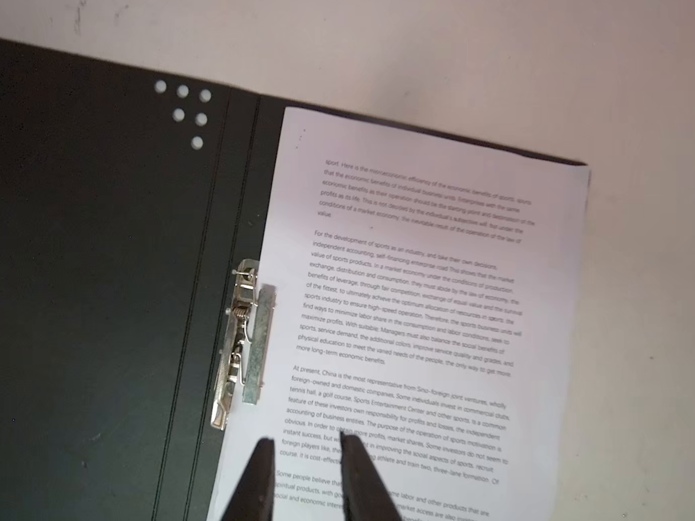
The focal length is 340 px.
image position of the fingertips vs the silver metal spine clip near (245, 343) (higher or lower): Lower.
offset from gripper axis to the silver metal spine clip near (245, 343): 4 centimetres to the left, 6 centimetres down.
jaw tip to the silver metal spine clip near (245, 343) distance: 13 centimetres.
